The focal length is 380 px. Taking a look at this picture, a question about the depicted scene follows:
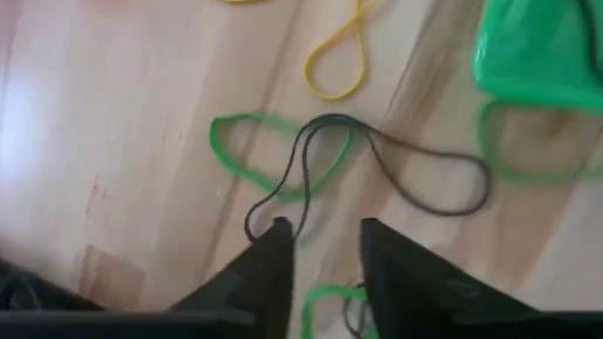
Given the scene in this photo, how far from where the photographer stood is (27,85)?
0.658 ft

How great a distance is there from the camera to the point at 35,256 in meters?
0.22

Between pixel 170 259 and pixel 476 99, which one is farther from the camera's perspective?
pixel 170 259

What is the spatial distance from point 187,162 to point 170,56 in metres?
0.05

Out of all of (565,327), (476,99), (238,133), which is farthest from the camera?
(238,133)

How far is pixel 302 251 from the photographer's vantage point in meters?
0.19

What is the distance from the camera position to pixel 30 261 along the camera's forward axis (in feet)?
0.72

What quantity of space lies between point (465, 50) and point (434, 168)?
0.172 feet

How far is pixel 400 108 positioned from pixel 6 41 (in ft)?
0.69

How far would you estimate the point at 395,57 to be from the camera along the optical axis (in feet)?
0.55

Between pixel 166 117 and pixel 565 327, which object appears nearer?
pixel 565 327

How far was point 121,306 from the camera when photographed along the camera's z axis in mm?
215

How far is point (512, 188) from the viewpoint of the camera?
0.550 feet

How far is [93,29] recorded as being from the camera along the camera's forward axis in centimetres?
18.8

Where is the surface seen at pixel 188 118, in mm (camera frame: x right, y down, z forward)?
(-57, -26, 188)

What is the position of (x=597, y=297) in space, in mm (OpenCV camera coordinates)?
(132, 57, 170)

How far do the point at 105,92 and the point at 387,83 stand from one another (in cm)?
14.3

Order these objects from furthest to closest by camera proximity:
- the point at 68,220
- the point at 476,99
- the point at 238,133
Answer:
the point at 68,220 > the point at 238,133 > the point at 476,99

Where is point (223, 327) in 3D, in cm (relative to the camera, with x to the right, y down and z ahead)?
(-0.8, 1.6, 3.7)

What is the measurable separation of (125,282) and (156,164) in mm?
73

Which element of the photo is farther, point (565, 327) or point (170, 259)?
point (170, 259)

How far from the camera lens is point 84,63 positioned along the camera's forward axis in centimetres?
19.3

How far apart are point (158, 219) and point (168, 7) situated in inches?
4.26
